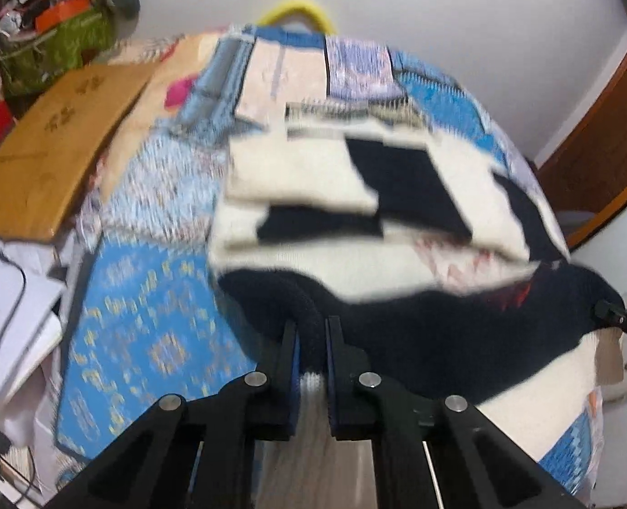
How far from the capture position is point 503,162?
50.2 centimetres

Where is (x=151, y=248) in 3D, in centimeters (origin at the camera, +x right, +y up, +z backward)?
(-15.2, 0.6, -23.1)

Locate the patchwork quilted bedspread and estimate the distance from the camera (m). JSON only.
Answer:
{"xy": [145, 317], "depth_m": 0.196}

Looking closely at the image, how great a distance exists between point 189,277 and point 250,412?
179 millimetres

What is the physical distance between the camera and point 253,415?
66 mm

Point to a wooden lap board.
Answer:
(50, 157)

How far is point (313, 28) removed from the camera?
1058 millimetres

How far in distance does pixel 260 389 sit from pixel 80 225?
1.281 ft

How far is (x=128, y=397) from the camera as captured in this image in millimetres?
153

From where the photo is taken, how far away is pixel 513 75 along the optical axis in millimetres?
1158

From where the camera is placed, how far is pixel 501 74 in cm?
117.7

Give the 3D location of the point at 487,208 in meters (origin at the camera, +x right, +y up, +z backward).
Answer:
(0.187, 0.049, -0.256)

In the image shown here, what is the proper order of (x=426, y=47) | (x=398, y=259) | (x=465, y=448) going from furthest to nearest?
(x=426, y=47) > (x=398, y=259) > (x=465, y=448)

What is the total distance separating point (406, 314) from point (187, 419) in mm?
133

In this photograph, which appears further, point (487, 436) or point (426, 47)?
point (426, 47)

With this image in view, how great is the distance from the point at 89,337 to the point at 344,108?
52.7 centimetres

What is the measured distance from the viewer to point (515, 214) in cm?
26.8

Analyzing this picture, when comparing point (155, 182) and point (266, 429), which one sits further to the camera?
point (155, 182)

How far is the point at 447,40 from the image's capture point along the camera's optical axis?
106.1 cm
